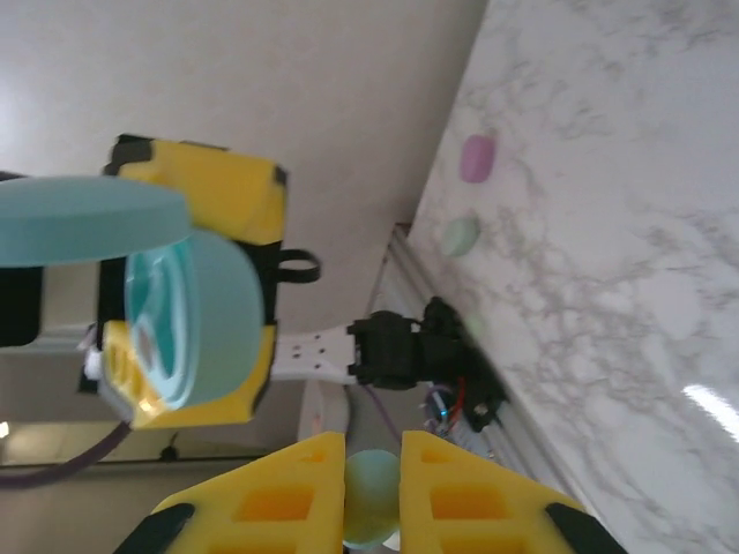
How far off is the pale teal-green earbud @ (371, 508) from point (151, 450) in cm?
335.9
How far into the scene is the pale teal-green earbud @ (371, 508), counting from the camera in cm?
8.1
Where along the depth axis is point (413, 281), counting from the camera in cm?
73.8
Which is further off, point (64, 259) or point (626, 80)?
point (626, 80)
Looking at this photo, would you say point (204, 459) is nearer to the camera than point (216, 121)? Return a boolean.
False
Which is the more faraway one, point (151, 450) or point (8, 137)?
point (151, 450)
